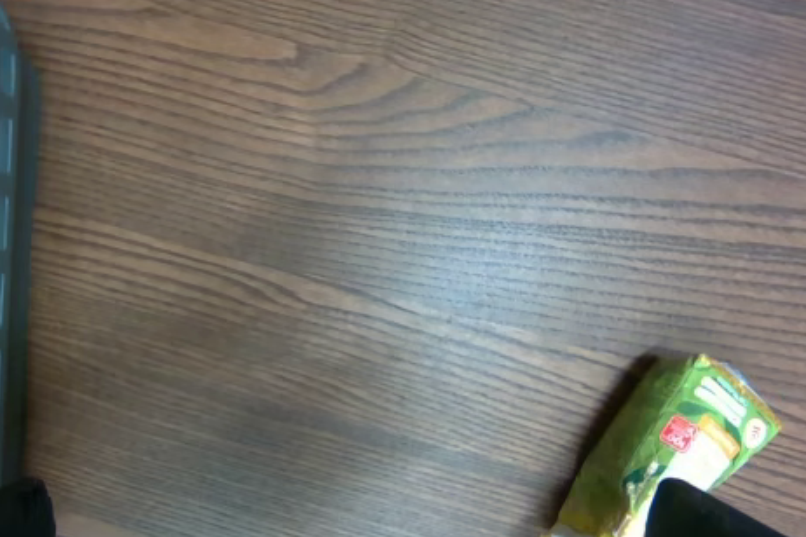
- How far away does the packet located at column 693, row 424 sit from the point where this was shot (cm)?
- 26.4cm
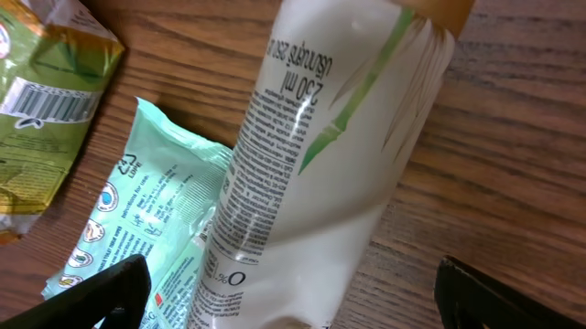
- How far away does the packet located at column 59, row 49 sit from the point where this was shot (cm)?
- 11.1cm
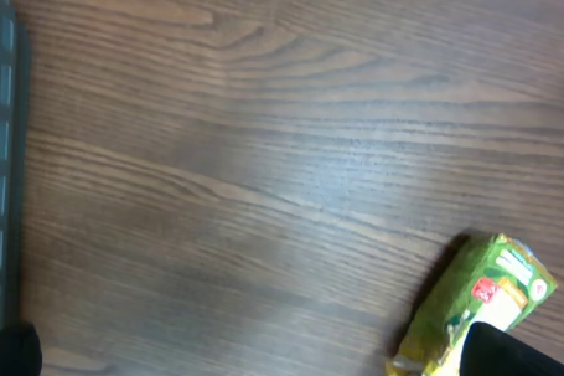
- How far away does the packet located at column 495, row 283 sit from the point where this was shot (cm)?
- 26.4cm
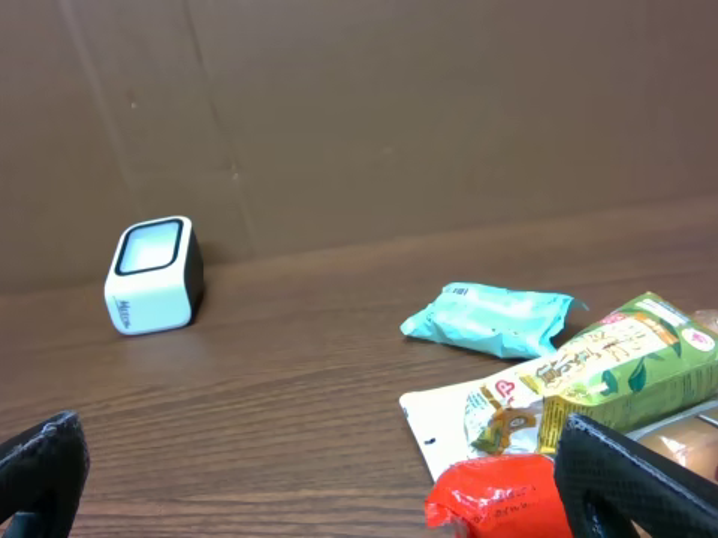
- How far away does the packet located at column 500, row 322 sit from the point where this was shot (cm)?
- 38.7cm
